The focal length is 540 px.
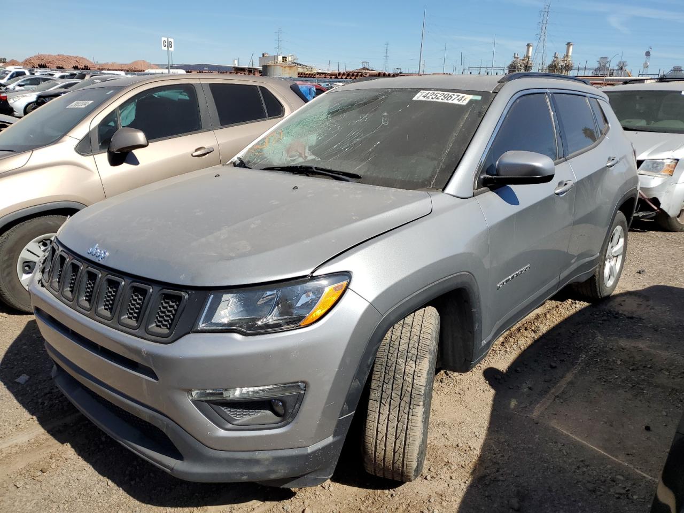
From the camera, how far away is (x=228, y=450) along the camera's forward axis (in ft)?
6.41

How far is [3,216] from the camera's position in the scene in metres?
3.92

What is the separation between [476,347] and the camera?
8.64ft

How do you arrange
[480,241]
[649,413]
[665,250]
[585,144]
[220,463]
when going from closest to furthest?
[220,463] < [480,241] < [649,413] < [585,144] < [665,250]

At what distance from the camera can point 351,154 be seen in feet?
9.97

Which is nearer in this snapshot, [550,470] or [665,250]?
[550,470]

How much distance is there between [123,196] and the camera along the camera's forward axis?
2914 mm

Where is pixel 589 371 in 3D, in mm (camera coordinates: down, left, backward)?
(744, -1596, -3508)

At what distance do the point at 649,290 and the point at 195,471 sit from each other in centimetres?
447

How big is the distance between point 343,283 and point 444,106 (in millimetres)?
1532

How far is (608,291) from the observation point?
457cm

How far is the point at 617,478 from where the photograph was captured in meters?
2.53

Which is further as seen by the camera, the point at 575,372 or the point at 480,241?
the point at 575,372

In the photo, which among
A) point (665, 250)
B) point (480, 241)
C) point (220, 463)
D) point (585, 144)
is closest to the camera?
point (220, 463)

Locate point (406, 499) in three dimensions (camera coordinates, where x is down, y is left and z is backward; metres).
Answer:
(1.08, -0.29, -2.42)

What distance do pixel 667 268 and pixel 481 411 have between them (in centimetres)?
364

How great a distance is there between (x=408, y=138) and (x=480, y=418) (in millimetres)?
1585

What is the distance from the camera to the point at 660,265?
18.6 feet

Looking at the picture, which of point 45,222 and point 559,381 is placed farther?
point 45,222

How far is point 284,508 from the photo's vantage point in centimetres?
238

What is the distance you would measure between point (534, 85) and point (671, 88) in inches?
213

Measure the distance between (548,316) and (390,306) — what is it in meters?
2.74

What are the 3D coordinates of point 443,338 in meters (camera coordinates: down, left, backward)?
(0.41, -0.50, -2.68)
